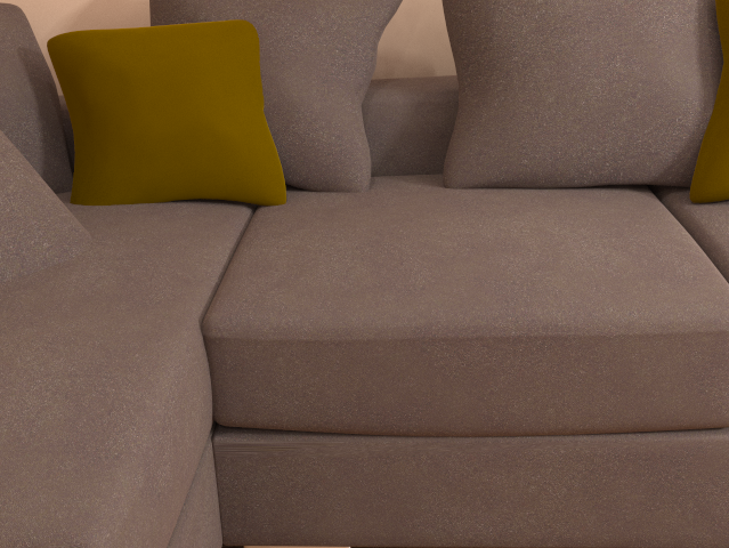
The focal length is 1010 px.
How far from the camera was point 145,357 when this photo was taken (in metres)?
1.72

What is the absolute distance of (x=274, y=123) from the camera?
8.49 feet

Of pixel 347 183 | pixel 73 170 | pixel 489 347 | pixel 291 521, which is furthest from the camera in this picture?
pixel 73 170

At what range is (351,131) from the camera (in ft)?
8.49

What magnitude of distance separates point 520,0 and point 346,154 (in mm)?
571

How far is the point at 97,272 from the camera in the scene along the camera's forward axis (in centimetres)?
205

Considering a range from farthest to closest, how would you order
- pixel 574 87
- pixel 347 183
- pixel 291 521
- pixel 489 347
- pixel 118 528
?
pixel 347 183, pixel 574 87, pixel 291 521, pixel 489 347, pixel 118 528

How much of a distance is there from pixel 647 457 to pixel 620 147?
0.81 m

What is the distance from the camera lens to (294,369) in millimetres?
1893

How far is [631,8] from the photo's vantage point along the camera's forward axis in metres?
2.43

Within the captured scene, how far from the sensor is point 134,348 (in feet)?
5.74

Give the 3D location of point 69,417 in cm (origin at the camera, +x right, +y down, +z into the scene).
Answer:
(-45, 22, 154)

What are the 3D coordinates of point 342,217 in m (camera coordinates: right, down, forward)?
(-0.05, -0.13, 2.35)

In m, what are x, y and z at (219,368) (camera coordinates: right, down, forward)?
(-0.27, 0.18, 1.91)

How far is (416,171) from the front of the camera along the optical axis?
9.11 feet

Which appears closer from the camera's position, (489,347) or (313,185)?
(489,347)

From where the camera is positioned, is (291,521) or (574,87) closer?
(291,521)

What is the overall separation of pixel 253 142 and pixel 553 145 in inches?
28.9

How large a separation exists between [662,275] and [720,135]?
56 cm

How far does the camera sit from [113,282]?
6.60 feet

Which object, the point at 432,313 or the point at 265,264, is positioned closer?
the point at 432,313

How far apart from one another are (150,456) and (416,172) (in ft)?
4.75

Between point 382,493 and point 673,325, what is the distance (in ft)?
2.06
